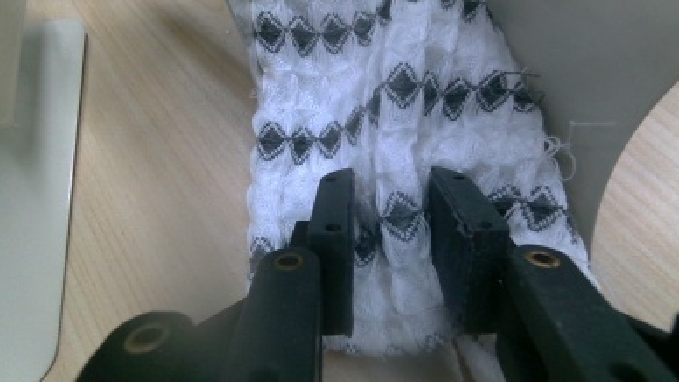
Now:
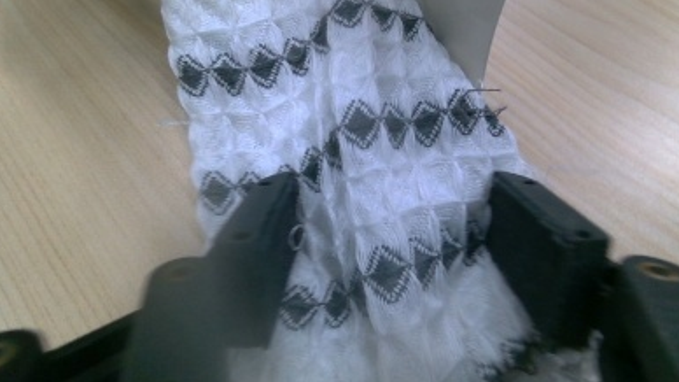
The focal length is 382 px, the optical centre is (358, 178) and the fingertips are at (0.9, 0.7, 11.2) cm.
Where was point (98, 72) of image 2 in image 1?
[182, 124]
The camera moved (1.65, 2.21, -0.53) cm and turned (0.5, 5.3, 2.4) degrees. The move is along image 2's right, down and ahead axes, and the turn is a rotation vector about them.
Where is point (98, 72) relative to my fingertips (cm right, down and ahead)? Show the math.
Match in image 1: (182, 124)
Lens distortion: small
Corrected for the turn = (182, 124) rotated by (-0.5, -5.3, -2.4) degrees = (135, 133)
Shift in y = 133 − 72 = 61 px
Pixels from centre = 133 − 178 = -45 px
Depth = (focal length × move down − pixels from centre × move ahead) ÷ shift = (382 × 2.21 − (-45) × (-0.53)) ÷ 61 = (844.22 − 23.85) ÷ 61 = 820.37 ÷ 61 = 13.4 cm
Right of the camera = (x − centre x) × depth ÷ focal length = (98 − 358) × 13.4 ÷ 382 = -9.1 cm
Down from the camera = (y − centre y) × depth ÷ focal length = (72 − 178) × 13.4 ÷ 382 = -3.7 cm
Offset = (right, down, depth) − fingertips = (-9.1, -3.7, 13.4) − (0.9, 0.7, 11.2) = (-10.0, -4.4, 2.2) cm
Would the fingertips close on that exact spot? no
